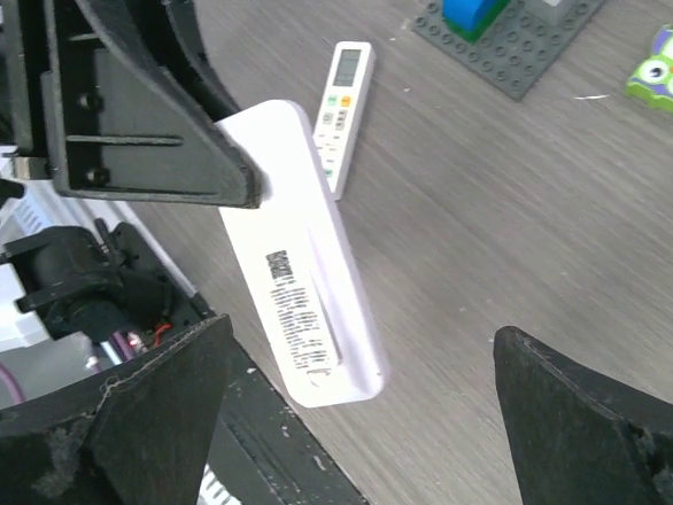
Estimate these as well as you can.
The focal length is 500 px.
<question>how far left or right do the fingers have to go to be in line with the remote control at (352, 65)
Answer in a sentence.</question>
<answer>The left/right gap between the gripper fingers and the remote control at (352, 65) measures 0.015 m to the left.</answer>
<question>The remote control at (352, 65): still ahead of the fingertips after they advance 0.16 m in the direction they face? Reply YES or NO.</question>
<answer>YES.</answer>
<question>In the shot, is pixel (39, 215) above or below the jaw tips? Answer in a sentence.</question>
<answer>In the shot, pixel (39, 215) is above the jaw tips.</answer>
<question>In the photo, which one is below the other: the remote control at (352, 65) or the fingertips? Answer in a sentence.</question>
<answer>In the photo, the fingertips are below the remote control at (352, 65).</answer>
